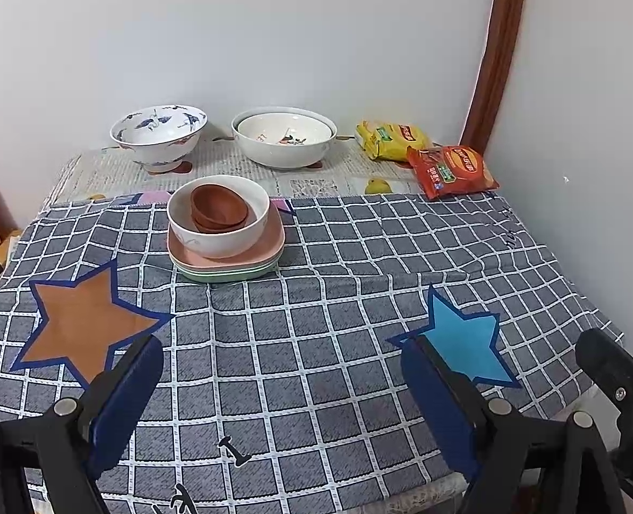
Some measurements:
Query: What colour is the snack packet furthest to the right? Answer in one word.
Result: Red
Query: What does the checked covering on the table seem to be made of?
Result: Woven fabric
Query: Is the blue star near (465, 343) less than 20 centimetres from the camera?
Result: no
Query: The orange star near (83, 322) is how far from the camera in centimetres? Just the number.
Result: 29.0
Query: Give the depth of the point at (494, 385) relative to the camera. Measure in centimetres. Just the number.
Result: 32.5
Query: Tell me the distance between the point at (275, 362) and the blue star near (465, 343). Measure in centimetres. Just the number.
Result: 22.6
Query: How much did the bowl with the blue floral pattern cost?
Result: The photo can't show what the bowl cost, so I can't tell.
